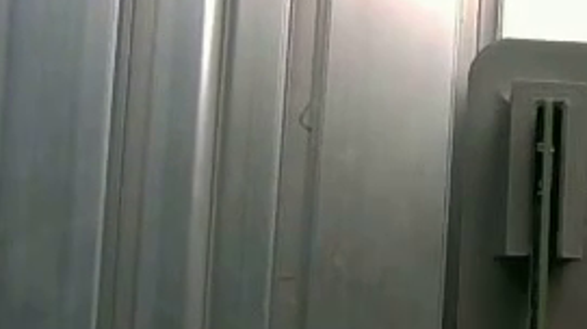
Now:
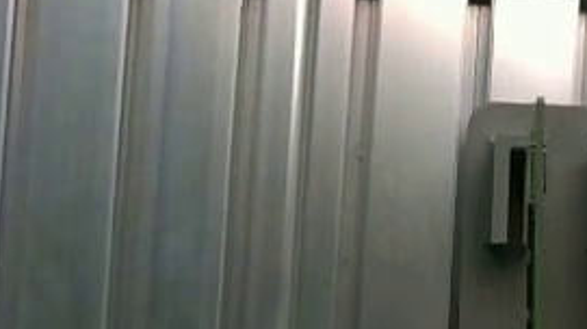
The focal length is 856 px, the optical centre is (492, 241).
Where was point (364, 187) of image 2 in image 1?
[313, 168]
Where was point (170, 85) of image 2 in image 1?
[18, 14]
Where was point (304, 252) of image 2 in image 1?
[220, 266]
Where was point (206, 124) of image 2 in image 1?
[74, 73]
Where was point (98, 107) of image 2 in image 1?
out of view
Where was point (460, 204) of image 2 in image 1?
[457, 194]
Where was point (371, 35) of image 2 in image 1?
out of view
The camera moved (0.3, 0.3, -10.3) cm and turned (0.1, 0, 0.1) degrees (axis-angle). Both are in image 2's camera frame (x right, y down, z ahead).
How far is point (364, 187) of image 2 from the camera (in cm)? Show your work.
Match in image 1: (313, 168)
Lens distortion: small
Corrected for the turn = (313, 168) rotated by (-0.1, 0, -0.1) degrees = (313, 170)
Parallax in x = 313 - 364 = -51 px
Pixels from centre = 313 - 492 = -179 px
Depth = (focal length * move right - pixels from centre * move ahead) / parallax = (856 * 0.3 - (-179) * (-10.3)) / (-51) = (256.8 - 1843.7) / (-51) = -1586.9 / (-51) = 31.1 cm
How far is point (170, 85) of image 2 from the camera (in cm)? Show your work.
Match in image 1: (18, 14)
Lens distortion: small
Corrected for the turn = (18, 14) rotated by (-0.1, 0, -0.1) degrees = (18, 16)
Parallax in x = 18 - 170 = -152 px
Pixels from centre = 18 - 492 = -474 px
Depth = (focal length * move right - pixels from centre * move ahead) / parallax = (856 * 0.3 - (-474) * (-10.3)) / (-152) = (256.8 - 4882.2) / (-152) = -4625.4 / (-152) = 30.4 cm
